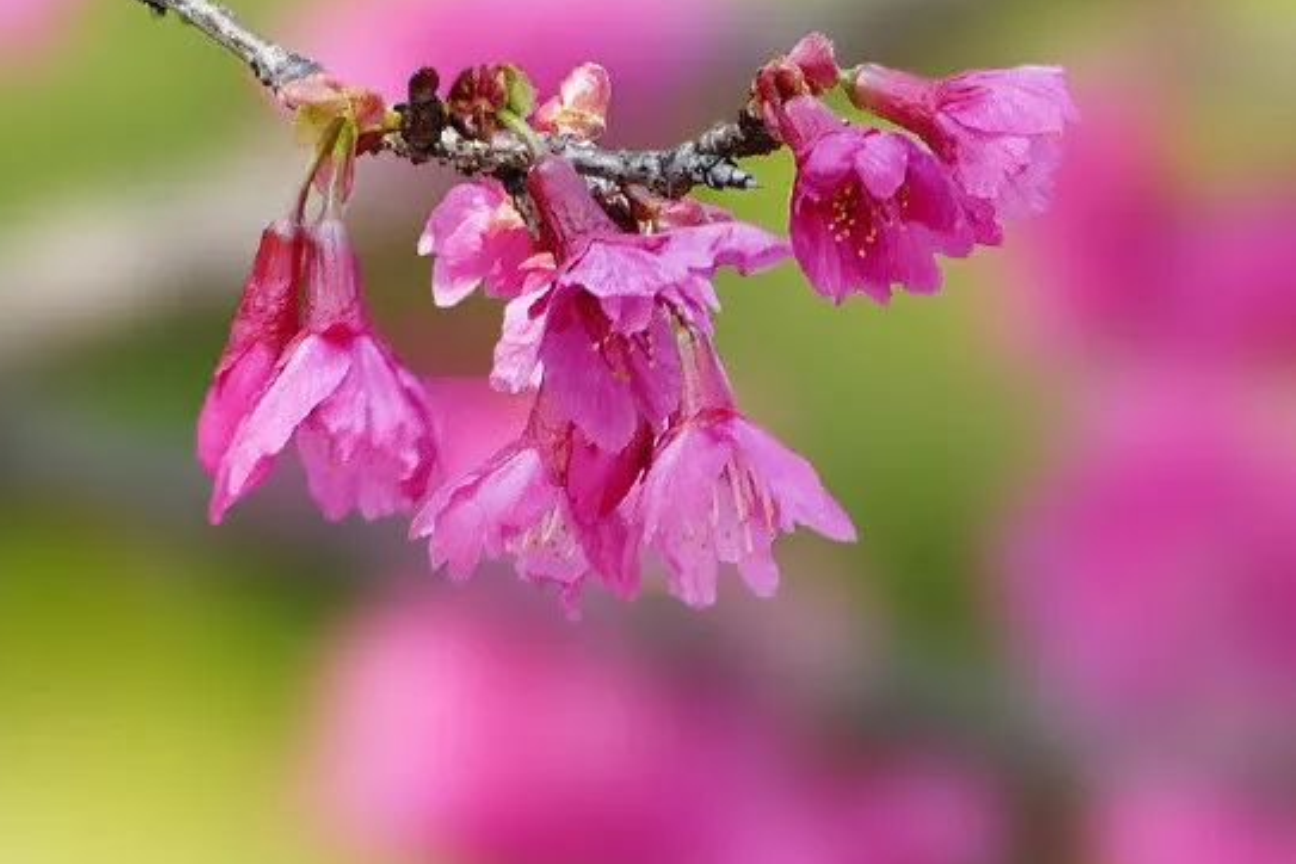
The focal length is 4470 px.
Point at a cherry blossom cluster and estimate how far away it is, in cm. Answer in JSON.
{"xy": [607, 316], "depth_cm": 37.1}
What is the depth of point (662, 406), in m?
0.38
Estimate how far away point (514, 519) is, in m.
0.38
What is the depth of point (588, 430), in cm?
37.5
